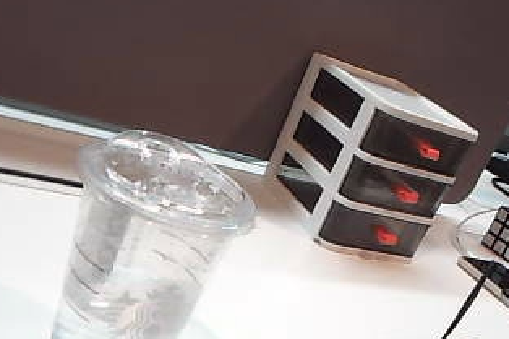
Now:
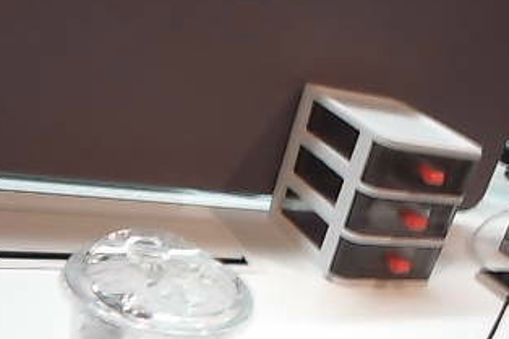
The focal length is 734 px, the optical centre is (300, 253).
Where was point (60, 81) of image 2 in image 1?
[77, 15]
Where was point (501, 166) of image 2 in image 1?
[488, 174]
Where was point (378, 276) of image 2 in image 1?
[364, 247]
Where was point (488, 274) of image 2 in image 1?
[470, 261]
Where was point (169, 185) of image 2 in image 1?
[170, 135]
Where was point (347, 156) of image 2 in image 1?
[349, 122]
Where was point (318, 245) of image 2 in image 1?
[310, 210]
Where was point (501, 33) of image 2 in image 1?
[507, 31]
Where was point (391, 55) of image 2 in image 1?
[399, 37]
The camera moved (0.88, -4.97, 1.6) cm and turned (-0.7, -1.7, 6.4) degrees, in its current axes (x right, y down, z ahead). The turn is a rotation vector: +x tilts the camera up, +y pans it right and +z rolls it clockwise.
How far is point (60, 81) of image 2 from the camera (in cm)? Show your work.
Match in image 1: (77, 15)
Lens distortion: small
Corrected for the turn = (77, 15) rotated by (0.7, 1.7, -6.4) degrees = (74, 32)
Shift in y = 32 - 81 = -49 px
Pixels from centre = 32 - 253 = -221 px
Depth = (focal length * move down - pixels from centre * move ahead) / shift = (734 * (-4.97) - (-221) * 1.6) / (-49) = (-3647.98 - (-353.6)) / (-49) = -3294.38 / (-49) = 67.2 cm
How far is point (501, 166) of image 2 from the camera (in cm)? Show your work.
Match in image 1: (488, 174)
Lens distortion: small
Corrected for the turn = (488, 174) rotated by (0.7, 1.7, -6.4) degrees = (501, 142)
Shift in y = 142 - 166 = -24 px
Pixels from centre = 142 - 253 = -111 px
Depth = (focal length * move down - pixels from centre * move ahead) / shift = (734 * (-4.97) - (-111) * 1.6) / (-24) = (-3647.98 - (-177.6)) / (-24) = -3470.38 / (-24) = 144.6 cm
